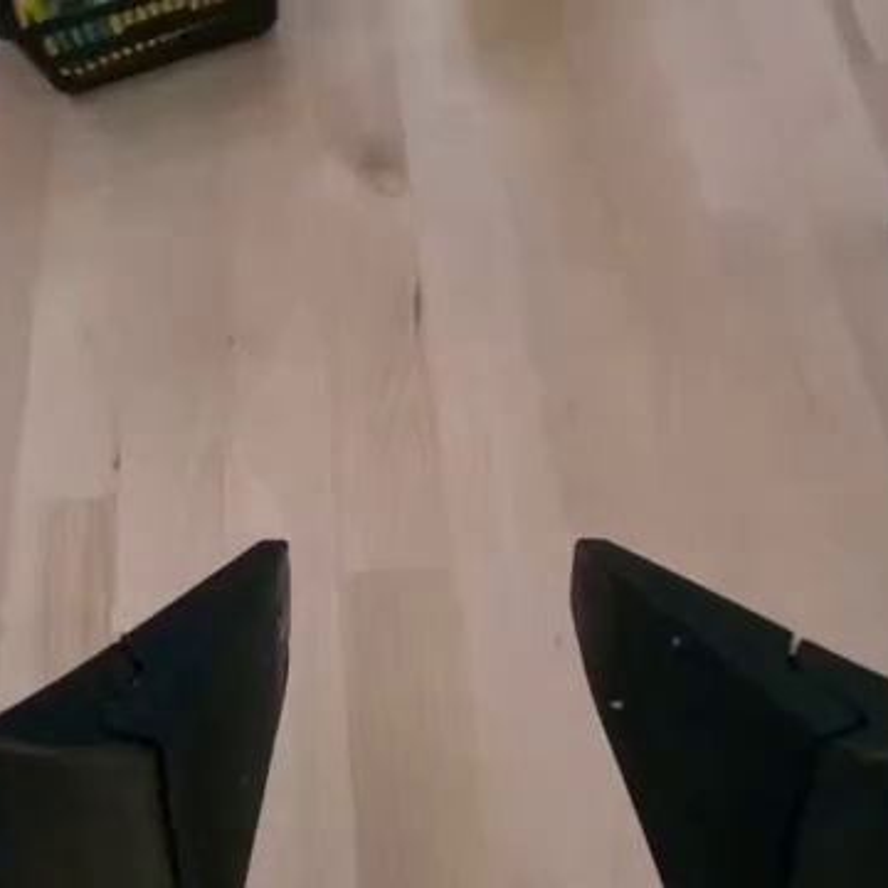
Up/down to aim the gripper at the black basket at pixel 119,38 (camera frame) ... up
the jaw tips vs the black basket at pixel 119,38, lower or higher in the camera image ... lower
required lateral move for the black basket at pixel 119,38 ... left
